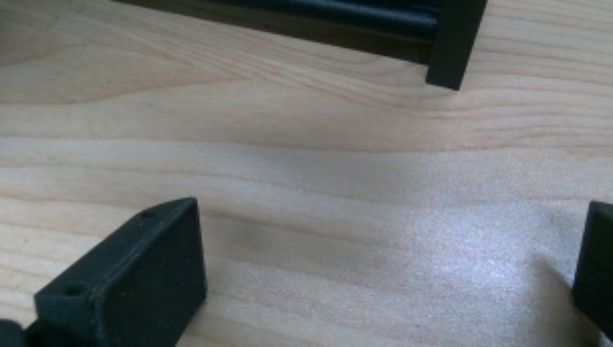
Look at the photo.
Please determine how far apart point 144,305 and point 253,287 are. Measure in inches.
roughly 2.3 in

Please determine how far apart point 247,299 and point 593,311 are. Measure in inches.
roughly 3.5 in

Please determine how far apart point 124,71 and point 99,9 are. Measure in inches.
roughly 1.5 in

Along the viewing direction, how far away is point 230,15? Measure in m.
roughly 0.187 m

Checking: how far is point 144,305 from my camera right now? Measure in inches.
roughly 3.0 in

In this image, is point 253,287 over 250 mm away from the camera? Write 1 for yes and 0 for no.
0

